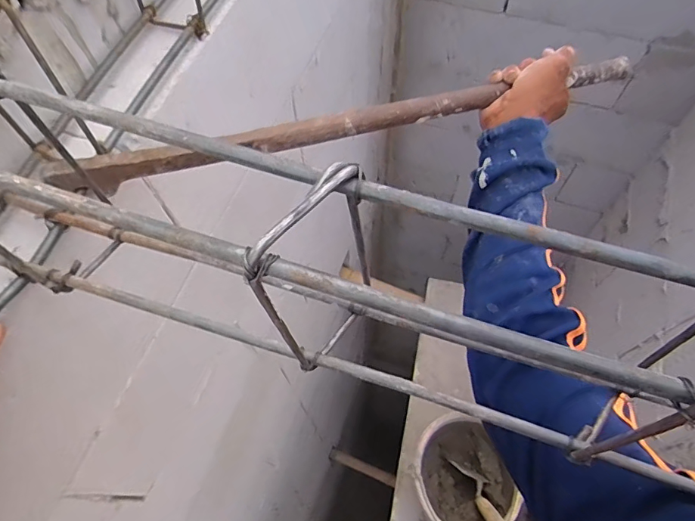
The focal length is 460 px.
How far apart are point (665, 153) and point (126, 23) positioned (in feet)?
4.609

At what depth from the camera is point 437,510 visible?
45.65 inches

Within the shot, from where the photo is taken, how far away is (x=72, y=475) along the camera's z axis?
470 millimetres

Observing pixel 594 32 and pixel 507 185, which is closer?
pixel 507 185

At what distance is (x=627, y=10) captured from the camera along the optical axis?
3.538 feet

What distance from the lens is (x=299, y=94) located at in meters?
0.768

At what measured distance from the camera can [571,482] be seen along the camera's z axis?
11.78 inches

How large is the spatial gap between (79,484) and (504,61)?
1.375 m

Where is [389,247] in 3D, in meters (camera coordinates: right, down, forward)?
(0.221, -0.061, 2.336)

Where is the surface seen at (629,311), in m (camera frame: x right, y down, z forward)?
(0.719, 0.132, 1.133)

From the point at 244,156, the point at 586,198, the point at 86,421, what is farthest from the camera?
the point at 586,198

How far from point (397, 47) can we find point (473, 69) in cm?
23.4

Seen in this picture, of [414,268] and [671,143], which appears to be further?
[414,268]

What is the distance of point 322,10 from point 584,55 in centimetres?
81.4

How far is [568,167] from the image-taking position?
5.138 feet

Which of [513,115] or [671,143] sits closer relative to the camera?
[513,115]

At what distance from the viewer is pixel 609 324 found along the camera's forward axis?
3.927ft

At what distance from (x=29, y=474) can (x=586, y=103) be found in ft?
4.865

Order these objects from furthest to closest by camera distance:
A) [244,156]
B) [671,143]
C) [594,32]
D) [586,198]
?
[586,198], [671,143], [594,32], [244,156]

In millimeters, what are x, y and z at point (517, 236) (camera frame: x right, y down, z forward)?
(69, -10, 184)

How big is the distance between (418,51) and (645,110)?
64.4cm

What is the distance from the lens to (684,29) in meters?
1.051

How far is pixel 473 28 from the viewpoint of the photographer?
125.8 cm
